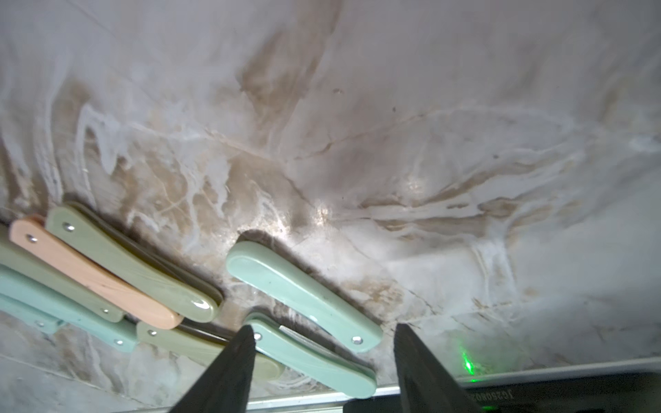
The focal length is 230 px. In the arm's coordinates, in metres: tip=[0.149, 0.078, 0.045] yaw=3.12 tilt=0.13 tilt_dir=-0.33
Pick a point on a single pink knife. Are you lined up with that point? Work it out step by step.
Single pink knife: at (93, 275)
Where the gripper would land: (335, 274)
Error right in the picture ≈ -0.139 m
Error up in the picture ≈ -0.004 m
Picture right, in the arm's axes = (cos(yaw), sin(yaw)) = (cos(3.12), sin(3.12)) = (-1.000, 0.022)
Picture up, in the arm's axes = (-sin(yaw), cos(yaw)) = (-0.022, -1.000)
Move = error right × picture right + error up × picture up = -0.139 × (-1.000, 0.022) + (-0.004) × (-0.022, -1.000) = (0.139, 0.001) m
New position = tip + move = (0.149, 0.078) + (0.139, 0.001) = (0.288, 0.079) m
Distance to move = √(0.139² + 0.001²) = 0.139 m
Lined up (within 0.02 m)? 0.139 ≥ 0.02, so no
